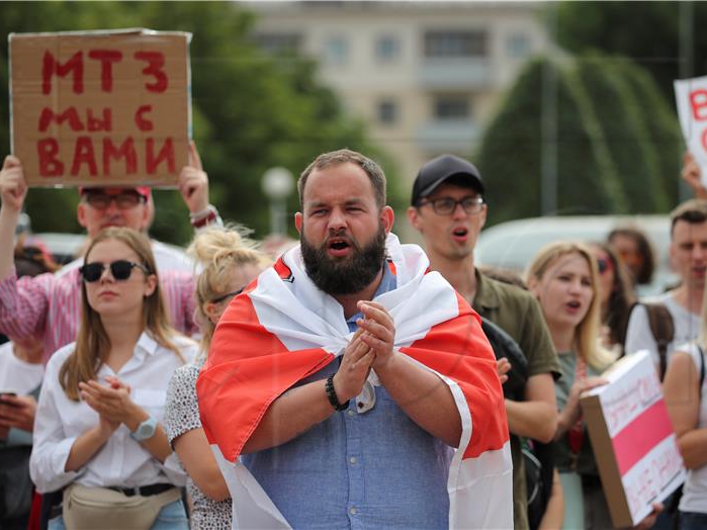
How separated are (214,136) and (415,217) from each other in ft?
147

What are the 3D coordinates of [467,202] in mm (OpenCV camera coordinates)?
(393, -214, 9193)

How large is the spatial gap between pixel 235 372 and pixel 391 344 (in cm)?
56

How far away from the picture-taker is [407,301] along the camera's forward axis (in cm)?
669

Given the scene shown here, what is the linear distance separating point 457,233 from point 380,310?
9.31ft

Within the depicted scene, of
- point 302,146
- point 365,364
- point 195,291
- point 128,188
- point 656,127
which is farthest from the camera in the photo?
point 302,146

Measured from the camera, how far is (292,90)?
7820cm

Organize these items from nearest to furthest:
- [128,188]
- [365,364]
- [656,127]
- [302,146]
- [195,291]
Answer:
[365,364] → [195,291] → [128,188] → [656,127] → [302,146]

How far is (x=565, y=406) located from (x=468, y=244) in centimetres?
123

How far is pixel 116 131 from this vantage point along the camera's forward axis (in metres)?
10.5

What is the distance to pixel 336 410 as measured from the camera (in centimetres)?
635

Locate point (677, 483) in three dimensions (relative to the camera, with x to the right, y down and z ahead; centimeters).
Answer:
(122, 83, 1006)

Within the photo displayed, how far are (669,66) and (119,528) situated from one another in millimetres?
24666

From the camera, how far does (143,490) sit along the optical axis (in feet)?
29.2

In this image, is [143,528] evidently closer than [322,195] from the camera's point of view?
No

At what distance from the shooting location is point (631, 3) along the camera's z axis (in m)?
61.2

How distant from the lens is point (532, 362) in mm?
8879

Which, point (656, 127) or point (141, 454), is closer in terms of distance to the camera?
point (141, 454)

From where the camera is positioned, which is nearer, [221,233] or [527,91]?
[221,233]

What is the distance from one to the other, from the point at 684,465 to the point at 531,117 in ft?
142

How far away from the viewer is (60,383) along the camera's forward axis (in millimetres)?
9053

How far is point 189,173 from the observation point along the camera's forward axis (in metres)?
10.4

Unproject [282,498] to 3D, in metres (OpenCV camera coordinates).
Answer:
(-0.18, 0.58, 6.62)
